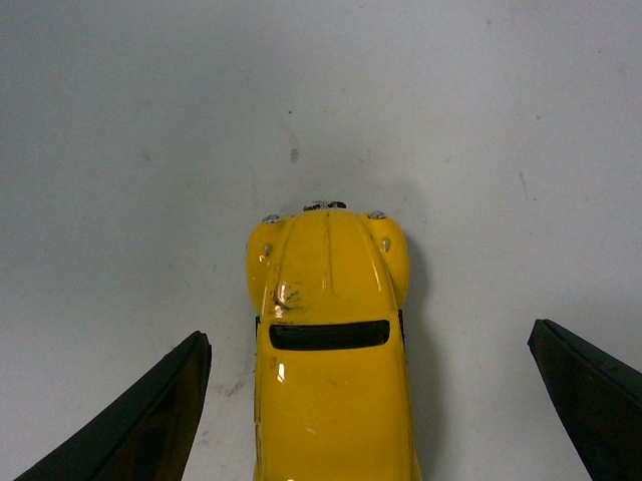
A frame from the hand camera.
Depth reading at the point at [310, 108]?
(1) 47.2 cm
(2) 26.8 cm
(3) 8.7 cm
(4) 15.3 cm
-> (4)
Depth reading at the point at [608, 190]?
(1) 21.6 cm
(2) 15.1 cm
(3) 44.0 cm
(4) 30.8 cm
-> (2)
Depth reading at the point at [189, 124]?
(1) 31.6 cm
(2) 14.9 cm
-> (2)
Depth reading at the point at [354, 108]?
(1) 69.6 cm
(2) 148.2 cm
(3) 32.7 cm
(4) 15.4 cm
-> (4)
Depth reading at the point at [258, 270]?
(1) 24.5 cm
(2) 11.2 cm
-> (2)
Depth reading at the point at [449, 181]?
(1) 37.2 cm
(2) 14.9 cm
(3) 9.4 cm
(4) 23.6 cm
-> (2)
